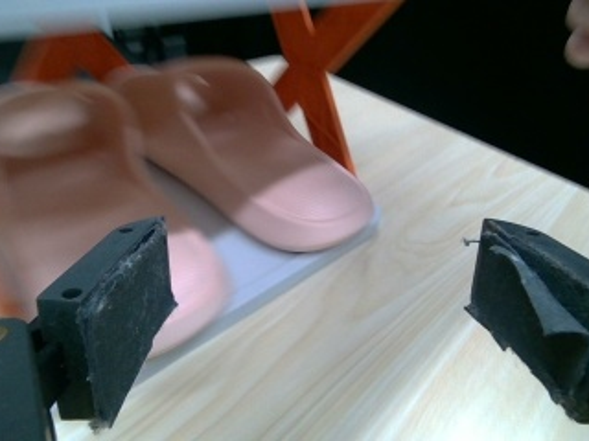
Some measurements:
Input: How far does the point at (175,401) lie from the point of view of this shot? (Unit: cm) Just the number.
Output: 18.8
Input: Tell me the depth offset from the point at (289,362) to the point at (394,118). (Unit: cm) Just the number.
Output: 26.0
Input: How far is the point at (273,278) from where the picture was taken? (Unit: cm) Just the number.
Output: 24.1
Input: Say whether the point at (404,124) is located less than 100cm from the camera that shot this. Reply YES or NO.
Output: YES
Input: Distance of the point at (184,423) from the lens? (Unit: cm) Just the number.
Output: 18.0
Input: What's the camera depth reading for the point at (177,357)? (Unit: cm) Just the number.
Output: 20.3
